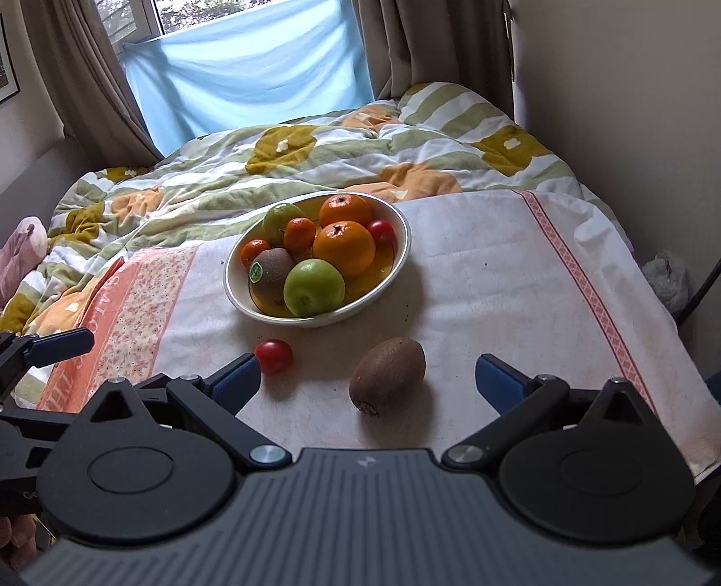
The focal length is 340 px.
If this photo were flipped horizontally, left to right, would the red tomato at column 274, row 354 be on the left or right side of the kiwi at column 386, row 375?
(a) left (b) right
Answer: b
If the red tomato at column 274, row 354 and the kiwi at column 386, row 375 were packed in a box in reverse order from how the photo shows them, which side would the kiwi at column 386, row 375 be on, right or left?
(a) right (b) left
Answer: b
